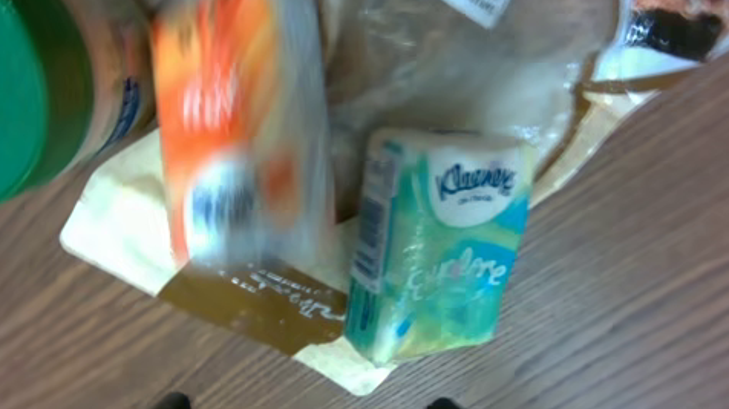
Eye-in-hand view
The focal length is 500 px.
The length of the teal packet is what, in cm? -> 7.2
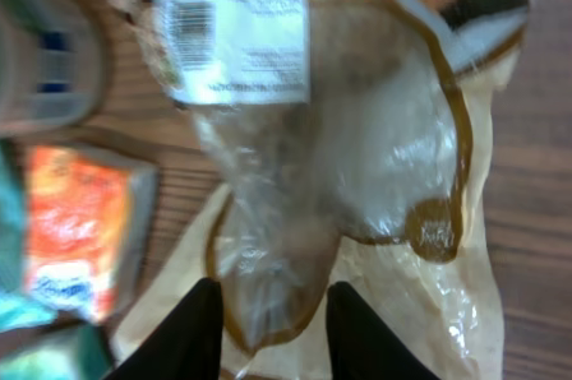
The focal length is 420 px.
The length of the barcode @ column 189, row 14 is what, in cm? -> 2.2
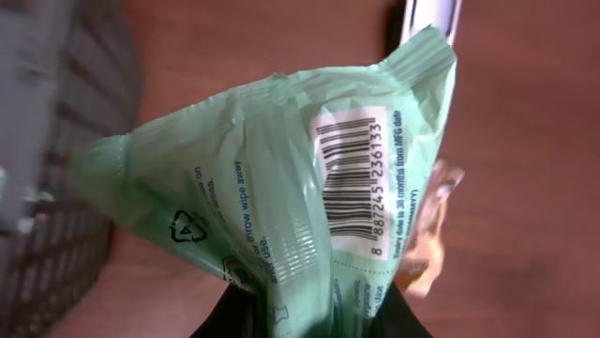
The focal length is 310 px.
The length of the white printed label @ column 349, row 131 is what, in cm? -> 3.3
